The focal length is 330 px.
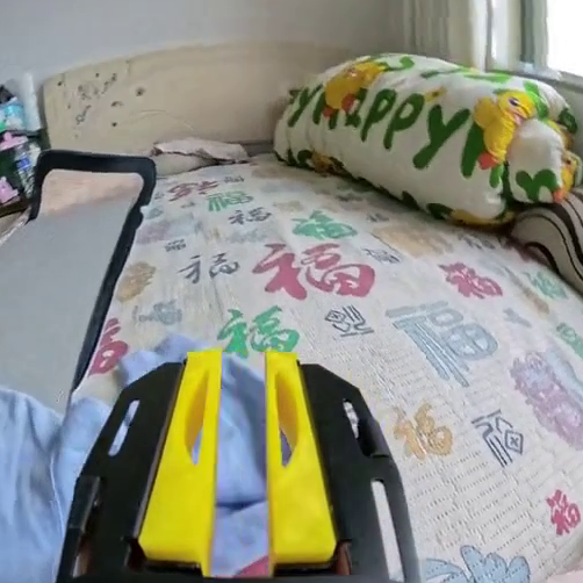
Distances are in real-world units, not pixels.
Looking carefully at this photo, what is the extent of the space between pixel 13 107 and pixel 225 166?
1212mm

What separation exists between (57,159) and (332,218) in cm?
106.9

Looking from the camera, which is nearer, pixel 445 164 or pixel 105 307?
pixel 105 307

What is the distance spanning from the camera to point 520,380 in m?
0.387

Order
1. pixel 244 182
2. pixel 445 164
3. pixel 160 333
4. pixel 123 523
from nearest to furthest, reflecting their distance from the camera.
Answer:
pixel 123 523 < pixel 160 333 < pixel 445 164 < pixel 244 182

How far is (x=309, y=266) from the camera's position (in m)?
0.610

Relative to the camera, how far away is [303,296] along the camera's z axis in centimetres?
52.5

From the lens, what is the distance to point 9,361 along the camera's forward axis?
0.368m

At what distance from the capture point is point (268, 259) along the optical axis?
0.633m

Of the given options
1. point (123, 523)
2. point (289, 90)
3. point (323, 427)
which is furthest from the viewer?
point (289, 90)

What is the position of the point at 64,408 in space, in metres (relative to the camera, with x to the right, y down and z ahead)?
(-0.268, 0.129, 0.307)

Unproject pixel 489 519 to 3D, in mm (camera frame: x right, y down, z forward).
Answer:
(201, 202, 233)

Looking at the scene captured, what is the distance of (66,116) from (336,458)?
207.7cm

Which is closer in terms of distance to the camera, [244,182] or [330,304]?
[330,304]

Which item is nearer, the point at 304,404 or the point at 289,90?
the point at 304,404

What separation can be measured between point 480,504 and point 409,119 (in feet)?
3.010

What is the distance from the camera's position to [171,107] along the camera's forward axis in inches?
61.23

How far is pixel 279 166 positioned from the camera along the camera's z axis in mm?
1366

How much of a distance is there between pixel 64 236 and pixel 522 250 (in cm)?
127.2

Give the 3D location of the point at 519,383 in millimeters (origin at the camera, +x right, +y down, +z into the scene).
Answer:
(318, 108, 382)

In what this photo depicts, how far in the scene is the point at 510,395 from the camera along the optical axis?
364 millimetres

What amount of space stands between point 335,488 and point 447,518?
0.890ft

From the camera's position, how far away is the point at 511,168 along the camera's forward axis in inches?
28.55
